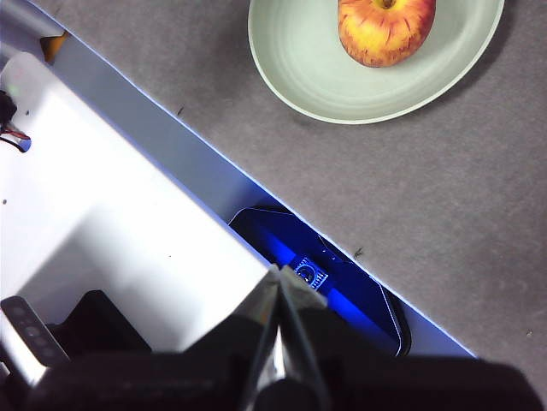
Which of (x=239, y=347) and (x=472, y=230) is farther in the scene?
(x=472, y=230)

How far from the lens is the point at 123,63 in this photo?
0.41 m

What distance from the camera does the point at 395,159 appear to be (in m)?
0.31

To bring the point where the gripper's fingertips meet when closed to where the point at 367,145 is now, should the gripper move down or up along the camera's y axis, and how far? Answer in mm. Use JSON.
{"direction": "up", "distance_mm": 75}

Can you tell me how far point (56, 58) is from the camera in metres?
1.51

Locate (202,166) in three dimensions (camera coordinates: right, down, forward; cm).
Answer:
(-24.5, -11.9, 121.7)

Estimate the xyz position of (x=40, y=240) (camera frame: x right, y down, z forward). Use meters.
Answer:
(-0.268, 0.040, 0.433)

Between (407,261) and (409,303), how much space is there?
0.03 m

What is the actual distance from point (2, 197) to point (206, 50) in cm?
30.4

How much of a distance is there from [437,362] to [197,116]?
34.8 cm

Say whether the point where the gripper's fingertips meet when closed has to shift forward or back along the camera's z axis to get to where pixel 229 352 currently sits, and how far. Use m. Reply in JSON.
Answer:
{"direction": "back", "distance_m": 0.056}

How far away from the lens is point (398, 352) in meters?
0.87

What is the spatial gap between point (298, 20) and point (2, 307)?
37.1 cm

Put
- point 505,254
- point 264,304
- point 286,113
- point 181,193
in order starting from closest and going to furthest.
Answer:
point 264,304
point 505,254
point 286,113
point 181,193

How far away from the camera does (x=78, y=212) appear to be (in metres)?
0.42

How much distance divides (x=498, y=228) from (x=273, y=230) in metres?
0.75

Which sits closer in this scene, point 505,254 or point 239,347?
point 239,347

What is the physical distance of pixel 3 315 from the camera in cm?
33.8

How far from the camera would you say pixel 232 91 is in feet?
1.20

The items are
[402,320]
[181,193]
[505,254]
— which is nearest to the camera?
[505,254]

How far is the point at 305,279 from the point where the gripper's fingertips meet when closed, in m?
0.81

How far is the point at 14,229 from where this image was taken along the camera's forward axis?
447mm

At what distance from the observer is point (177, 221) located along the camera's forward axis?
0.37 meters

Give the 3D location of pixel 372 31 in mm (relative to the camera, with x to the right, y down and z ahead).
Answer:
(62, -118, 263)

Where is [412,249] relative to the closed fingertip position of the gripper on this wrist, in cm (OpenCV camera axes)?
(10.2, 0.9, 16.4)

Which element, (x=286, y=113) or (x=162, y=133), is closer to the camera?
(x=286, y=113)

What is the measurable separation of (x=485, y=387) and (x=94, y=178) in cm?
42.7
